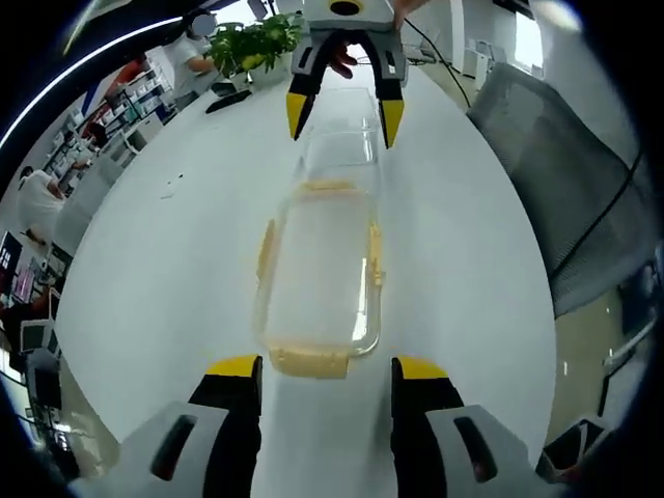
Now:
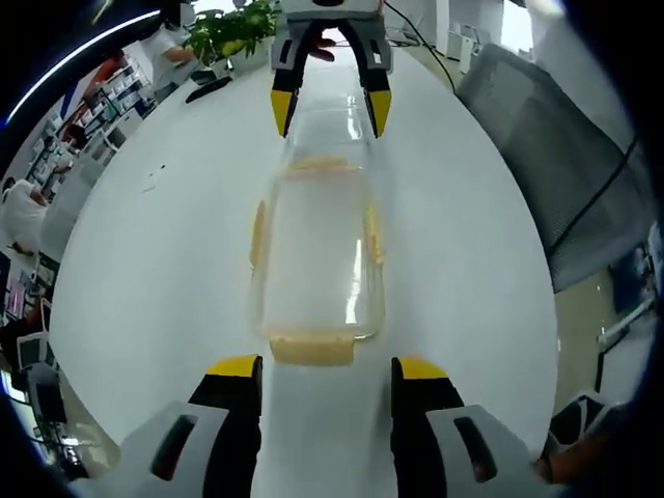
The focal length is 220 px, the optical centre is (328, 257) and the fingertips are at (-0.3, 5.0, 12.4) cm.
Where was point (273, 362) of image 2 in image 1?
[273, 371]
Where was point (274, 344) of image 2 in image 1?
[274, 355]
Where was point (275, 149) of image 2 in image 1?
[289, 164]
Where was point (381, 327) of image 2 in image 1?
[377, 344]
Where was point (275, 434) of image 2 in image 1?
[275, 439]
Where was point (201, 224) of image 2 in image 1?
[214, 236]
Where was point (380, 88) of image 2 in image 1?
[393, 98]
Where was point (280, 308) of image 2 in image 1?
[284, 322]
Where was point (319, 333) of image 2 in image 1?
[318, 347]
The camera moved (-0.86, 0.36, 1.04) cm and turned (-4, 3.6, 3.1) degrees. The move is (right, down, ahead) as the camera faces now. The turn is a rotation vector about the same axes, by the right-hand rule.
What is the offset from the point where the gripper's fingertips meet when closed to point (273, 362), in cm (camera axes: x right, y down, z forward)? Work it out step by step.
Match in image 1: (273, 371)
Lens distortion: too large to triangulate
Depth by eye ≈ 15.8 cm
Right of the camera ≈ -4.4 cm
Down from the camera ≈ 8.4 cm
Offset = (right, down, depth) − fingertips = (-4.4, 8.4, 15.8) − (-0.3, 5.0, 12.4) = (-4.1, 3.4, 3.4) cm
Would closing now pinch that exact spot? no
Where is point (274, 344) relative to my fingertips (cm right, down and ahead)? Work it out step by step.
Match in image 1: (274, 355)
Lens distortion: small
Without the rotation = (274, 355) rotated by (4, -3.6, -3.1) degrees = (266, 342)
Disparity in x = 266 − 274 = -8 px, too small to triangulate
Depth by eye ≈ 16.0 cm
Right of the camera ≈ -4.2 cm
Down from the camera ≈ 6.9 cm
Offset = (right, down, depth) − fingertips = (-4.2, 6.9, 16.0) − (-0.3, 5.0, 12.4) = (-3.9, 1.9, 3.6) cm
Would closing now pinch that exact spot? no
